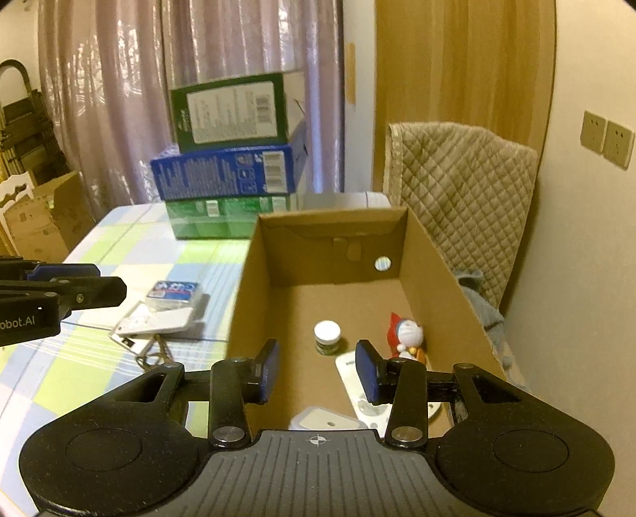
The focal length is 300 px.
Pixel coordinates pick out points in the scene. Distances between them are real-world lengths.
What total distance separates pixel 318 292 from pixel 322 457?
412 mm

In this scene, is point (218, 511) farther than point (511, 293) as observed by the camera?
No

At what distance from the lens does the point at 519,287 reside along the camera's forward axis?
0.81m

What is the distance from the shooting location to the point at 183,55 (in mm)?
1135

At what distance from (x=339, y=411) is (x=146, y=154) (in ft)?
5.61

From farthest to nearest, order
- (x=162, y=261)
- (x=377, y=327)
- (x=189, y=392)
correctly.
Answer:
(x=162, y=261)
(x=377, y=327)
(x=189, y=392)

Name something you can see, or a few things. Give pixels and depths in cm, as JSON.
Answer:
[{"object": "white-capped jar", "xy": [327, 337], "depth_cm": 35.2}, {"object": "cardboard box", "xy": [440, 269], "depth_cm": 31.2}, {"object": "quilted cover", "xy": [460, 176], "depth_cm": 64.7}, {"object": "blue packet", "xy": [174, 291], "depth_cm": 42.3}, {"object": "checked tablecloth", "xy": [116, 253], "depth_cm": 57.9}, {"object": "flat white handset", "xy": [156, 322], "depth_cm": 38.3}]

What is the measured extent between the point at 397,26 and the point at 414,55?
0.08m

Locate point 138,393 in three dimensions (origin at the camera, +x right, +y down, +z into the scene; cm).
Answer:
(-5.1, 3.8, 6.9)

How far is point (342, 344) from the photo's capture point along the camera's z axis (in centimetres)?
38.1

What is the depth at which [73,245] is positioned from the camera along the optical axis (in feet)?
3.37

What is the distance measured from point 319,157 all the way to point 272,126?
112.2 centimetres

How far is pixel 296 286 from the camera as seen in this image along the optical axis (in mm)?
472

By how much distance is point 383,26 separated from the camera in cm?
50.6

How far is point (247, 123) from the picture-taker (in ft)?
1.50

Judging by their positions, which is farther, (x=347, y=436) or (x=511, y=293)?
(x=511, y=293)

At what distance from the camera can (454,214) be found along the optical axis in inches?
27.29

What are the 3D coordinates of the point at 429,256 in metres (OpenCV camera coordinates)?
(0.132, -0.003, 0.343)
